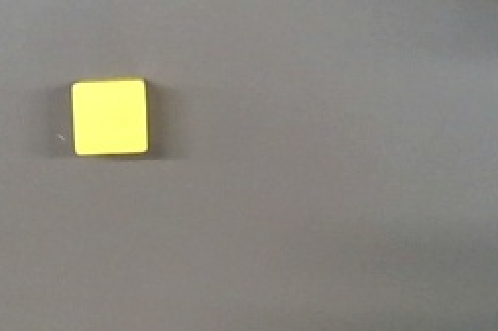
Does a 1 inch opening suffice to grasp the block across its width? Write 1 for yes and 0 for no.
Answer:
0
